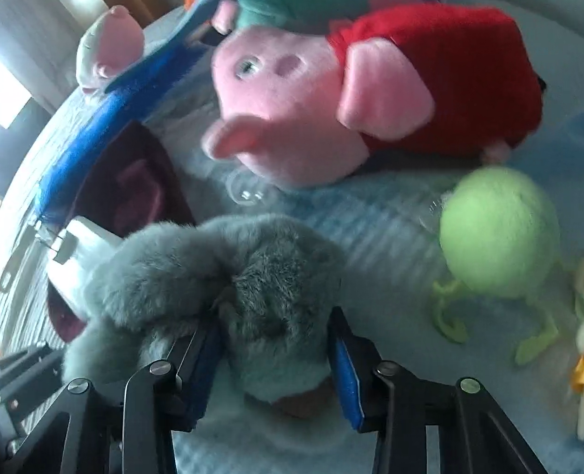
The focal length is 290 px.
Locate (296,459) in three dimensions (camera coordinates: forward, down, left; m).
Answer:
(0.117, 0.116, -0.004)

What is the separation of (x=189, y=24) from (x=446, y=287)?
0.974ft

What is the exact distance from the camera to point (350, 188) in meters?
0.172

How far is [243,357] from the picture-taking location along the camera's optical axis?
0.097 meters

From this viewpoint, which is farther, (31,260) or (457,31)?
(31,260)

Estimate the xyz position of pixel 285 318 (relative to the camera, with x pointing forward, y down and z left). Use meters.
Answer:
(0.100, 0.029, 0.002)

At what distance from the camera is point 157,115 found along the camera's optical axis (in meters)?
0.288

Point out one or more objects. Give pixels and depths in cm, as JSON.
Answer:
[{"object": "green round plush", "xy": [499, 233], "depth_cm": 9.7}]

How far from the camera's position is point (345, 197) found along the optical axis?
173 millimetres

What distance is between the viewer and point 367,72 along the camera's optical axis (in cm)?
10.7

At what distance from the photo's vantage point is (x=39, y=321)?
215mm

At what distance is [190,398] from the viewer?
2.62 inches

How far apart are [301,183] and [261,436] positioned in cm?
14.6

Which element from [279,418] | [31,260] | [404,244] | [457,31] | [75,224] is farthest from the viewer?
[31,260]

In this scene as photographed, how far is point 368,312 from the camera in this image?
0.465 feet

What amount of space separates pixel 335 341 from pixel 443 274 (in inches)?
3.14

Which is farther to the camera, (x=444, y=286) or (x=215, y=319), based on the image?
(x=444, y=286)

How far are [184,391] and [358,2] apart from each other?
240 mm
